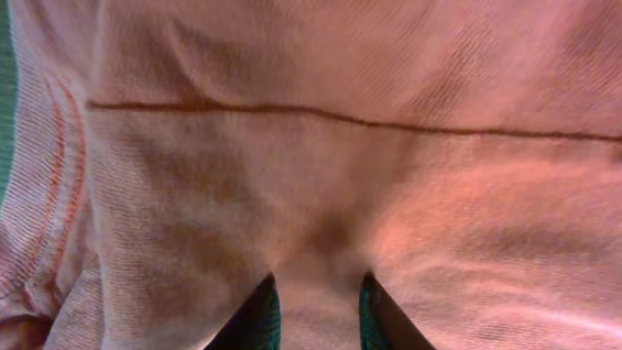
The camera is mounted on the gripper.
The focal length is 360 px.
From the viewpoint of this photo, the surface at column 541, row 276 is 0.09 metres away.
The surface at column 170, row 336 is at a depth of 0.10 metres.
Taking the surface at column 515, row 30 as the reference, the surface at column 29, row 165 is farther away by 0.03 metres.
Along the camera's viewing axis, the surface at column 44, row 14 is 0.08 metres out.
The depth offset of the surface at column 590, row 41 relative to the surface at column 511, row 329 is -0.03 metres.
